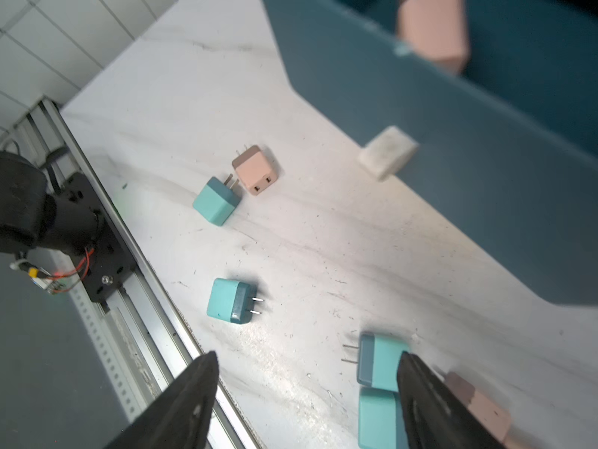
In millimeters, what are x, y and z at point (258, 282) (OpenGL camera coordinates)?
(-48, -64, -303)

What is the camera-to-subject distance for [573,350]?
22.0 centimetres

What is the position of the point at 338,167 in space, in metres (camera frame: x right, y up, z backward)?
(0.050, 0.068, -0.319)

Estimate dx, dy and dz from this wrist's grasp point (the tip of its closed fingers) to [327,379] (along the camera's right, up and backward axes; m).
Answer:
(0.026, -0.099, -0.164)

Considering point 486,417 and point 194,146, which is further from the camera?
point 194,146

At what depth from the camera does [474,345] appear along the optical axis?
0.238 m

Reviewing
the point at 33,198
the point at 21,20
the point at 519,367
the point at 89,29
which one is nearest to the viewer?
the point at 519,367

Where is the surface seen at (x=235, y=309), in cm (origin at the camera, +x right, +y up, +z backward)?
(-6.8, -8.5, -27.4)

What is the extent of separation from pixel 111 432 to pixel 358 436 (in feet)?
0.919

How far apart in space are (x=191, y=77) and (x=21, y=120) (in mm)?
354

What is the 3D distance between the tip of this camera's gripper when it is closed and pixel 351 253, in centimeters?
20.1

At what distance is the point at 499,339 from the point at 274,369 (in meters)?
0.227

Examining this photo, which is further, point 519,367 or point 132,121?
point 132,121

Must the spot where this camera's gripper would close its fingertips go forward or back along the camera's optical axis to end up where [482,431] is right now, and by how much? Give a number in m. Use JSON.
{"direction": "back", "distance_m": 0.037}

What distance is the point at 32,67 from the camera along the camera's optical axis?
0.460 metres

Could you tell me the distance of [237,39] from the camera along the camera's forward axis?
41.9cm

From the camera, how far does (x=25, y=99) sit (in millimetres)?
482

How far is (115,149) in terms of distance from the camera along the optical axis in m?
0.412

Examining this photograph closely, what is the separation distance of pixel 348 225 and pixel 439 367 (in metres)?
0.161

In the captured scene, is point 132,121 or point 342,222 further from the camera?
point 132,121

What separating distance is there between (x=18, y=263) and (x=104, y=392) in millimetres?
214

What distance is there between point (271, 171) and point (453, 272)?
23.2cm

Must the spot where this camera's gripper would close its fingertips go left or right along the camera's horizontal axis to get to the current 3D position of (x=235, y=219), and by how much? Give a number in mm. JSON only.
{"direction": "left", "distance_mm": 87}

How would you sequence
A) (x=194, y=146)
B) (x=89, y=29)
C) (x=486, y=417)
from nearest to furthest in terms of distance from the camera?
(x=486, y=417) < (x=194, y=146) < (x=89, y=29)

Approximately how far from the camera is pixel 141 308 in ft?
1.077

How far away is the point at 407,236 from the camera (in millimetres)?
278

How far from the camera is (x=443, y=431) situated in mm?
64
